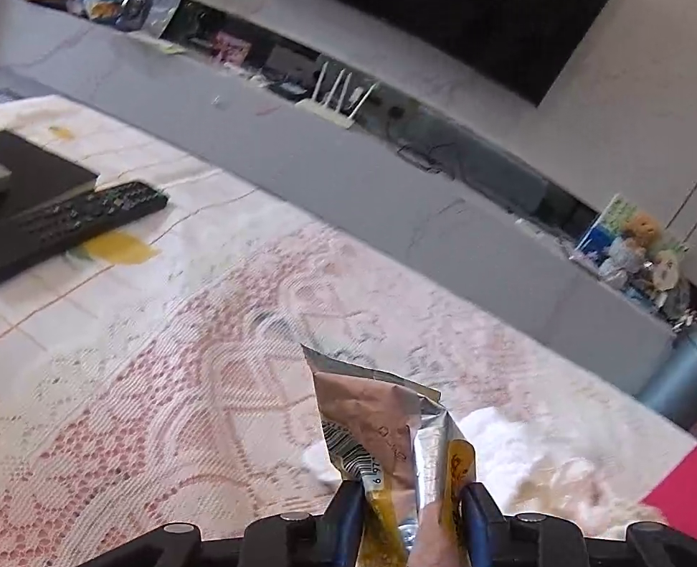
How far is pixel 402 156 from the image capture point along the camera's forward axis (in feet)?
5.643

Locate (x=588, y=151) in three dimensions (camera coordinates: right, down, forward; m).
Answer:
(0.841, -0.501, 1.774)

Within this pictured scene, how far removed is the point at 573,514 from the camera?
0.271 meters

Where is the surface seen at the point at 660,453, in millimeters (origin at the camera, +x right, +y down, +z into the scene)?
(358, 187, 523)

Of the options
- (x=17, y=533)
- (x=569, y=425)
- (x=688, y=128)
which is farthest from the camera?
(x=688, y=128)

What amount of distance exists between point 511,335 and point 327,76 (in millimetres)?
1527

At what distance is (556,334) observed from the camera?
177.9 cm

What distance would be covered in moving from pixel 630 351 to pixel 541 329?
34.6 cm

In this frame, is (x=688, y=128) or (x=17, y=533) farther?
(x=688, y=128)

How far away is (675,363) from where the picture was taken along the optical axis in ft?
5.191

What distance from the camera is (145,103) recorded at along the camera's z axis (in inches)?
70.11

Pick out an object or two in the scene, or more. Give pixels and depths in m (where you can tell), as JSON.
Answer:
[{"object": "snack packet", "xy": [387, 433], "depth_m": 0.147}, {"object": "lace cloth", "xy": [129, 405]}]

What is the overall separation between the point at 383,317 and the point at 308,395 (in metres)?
0.150

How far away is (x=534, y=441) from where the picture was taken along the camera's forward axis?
0.303 metres

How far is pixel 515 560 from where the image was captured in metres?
0.087

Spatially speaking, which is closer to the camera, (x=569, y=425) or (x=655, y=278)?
(x=569, y=425)

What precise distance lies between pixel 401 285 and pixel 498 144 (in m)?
1.437

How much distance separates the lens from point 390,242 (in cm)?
179.2
